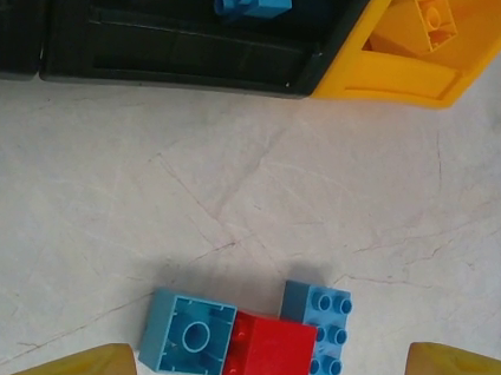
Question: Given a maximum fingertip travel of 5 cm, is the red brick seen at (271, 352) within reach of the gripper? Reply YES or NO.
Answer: NO

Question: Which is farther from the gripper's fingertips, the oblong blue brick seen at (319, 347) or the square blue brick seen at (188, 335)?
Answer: The oblong blue brick

